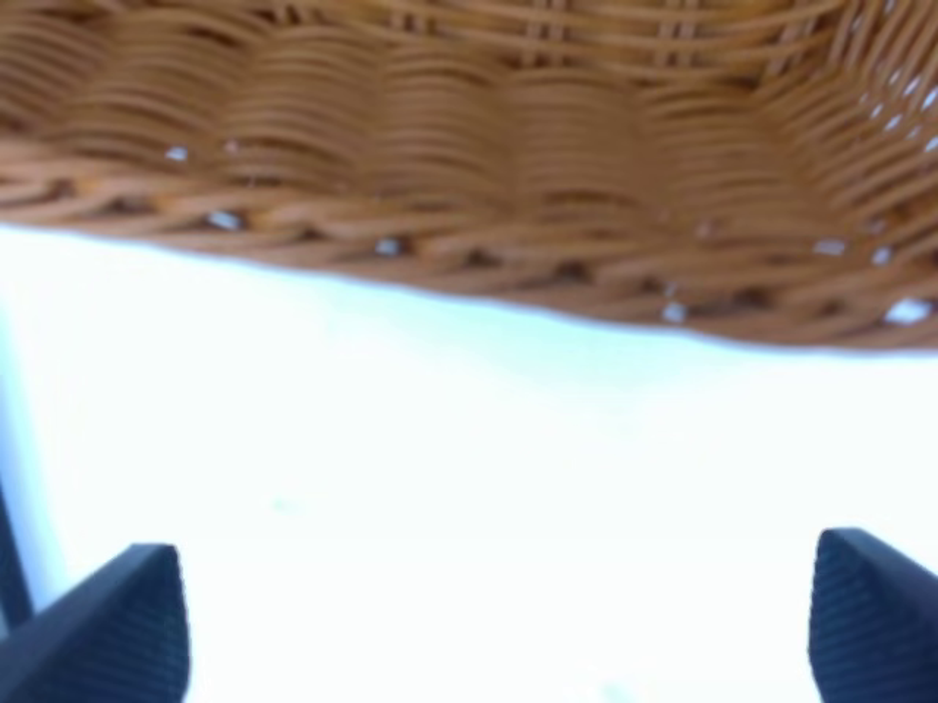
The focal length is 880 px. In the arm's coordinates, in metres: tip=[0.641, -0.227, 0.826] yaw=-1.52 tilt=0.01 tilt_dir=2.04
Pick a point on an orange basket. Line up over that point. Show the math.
Orange basket: pixel (711, 167)
Where the gripper would land: (488, 315)
Offset right in the image ≈ 0.045 m
Offset up in the image ≈ 0.041 m
Image right, in the arm's axes = (cos(yaw), sin(yaw)) = (cos(-1.52), sin(-1.52)) = (0.051, -0.999)
Image up, in the arm's axes = (-sin(yaw), cos(yaw)) = (0.999, 0.051)
Move = offset right × image right + offset up × image up = 0.045 × (0.051, -0.999) + 0.041 × (0.999, 0.051) = (0.043, -0.043) m
Goal = tip + move = (0.641, -0.227) + (0.043, -0.043) = (0.684, -0.270) m
Length of the move = √(0.043² + (-0.043)²) = 0.061 m
Already lined up (within 0.02 m)? 0.061 ≥ 0.02, so no
